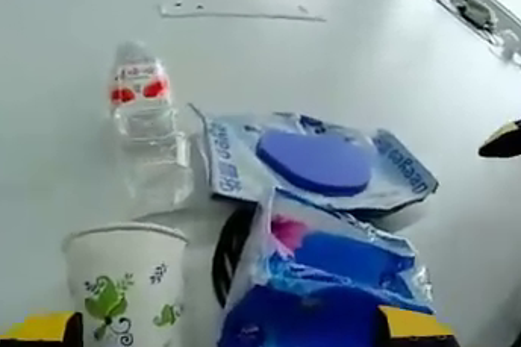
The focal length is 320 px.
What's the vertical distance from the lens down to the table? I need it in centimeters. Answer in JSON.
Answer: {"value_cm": 20.9}
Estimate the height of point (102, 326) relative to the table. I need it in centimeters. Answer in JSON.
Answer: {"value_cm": 5.6}
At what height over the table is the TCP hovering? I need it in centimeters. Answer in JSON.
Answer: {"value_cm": 8.1}
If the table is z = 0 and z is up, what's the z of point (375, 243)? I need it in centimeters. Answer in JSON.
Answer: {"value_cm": 3.5}
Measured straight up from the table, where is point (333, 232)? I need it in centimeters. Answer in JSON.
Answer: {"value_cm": 3.7}
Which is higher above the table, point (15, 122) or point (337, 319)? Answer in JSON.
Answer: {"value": "point (337, 319)"}
